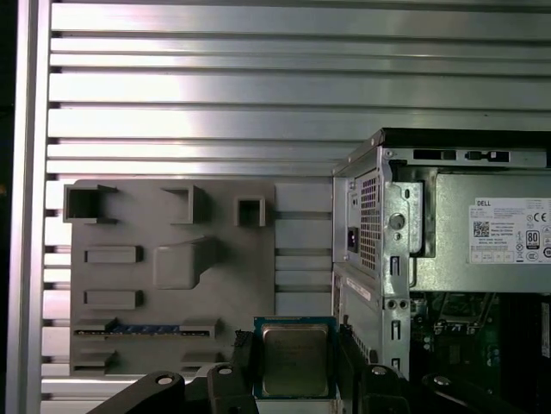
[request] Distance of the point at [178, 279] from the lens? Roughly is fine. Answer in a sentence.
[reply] It's about 23 centimetres away.
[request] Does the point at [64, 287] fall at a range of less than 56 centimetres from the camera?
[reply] yes
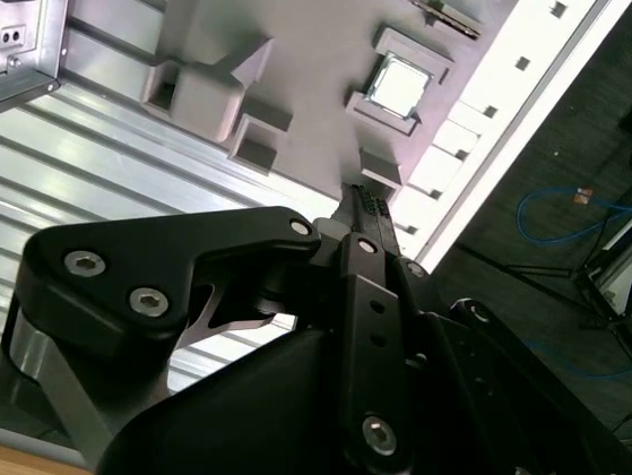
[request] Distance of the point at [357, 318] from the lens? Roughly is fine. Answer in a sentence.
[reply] It's about 9 centimetres away.
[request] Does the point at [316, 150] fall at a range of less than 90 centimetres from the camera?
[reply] yes
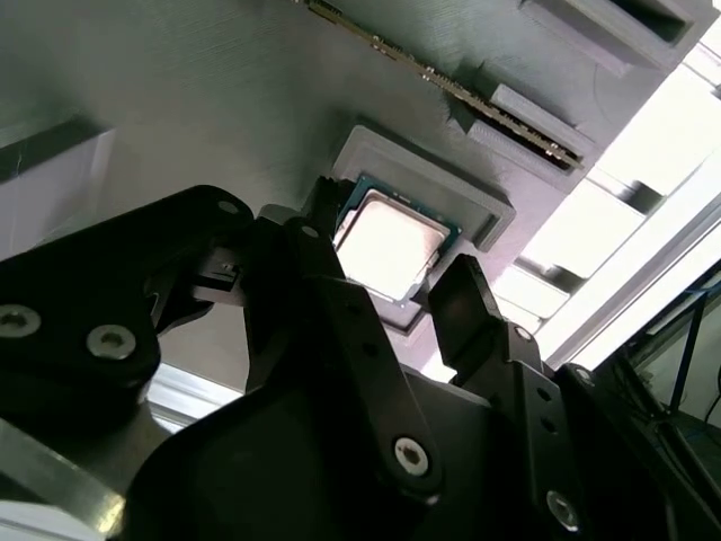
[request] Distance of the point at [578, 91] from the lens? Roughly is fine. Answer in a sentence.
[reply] It's about 13 centimetres away.
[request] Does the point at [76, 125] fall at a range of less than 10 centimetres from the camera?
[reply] no
